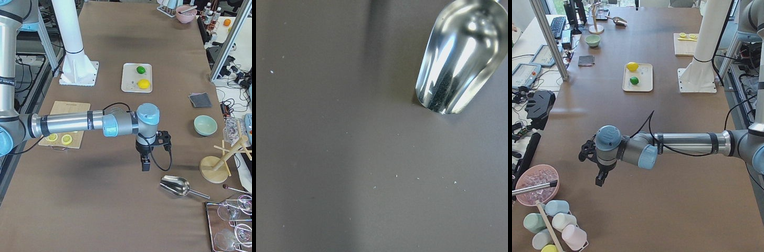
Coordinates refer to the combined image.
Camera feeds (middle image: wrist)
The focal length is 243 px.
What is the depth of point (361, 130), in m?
0.319
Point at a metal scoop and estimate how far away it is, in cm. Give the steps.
Location: (464, 57)
Edge pixels: (428, 41), (496, 68)
Size in pixels = √((496 − 428)² + (68 − 41)²) = 73 px
Real size ≈ 9.3 cm
Depth = focal length × real size / size in pixels = 243 × 9.3 / 73 = 31.0 cm
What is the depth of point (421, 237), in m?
0.330
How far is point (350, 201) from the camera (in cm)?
31.9
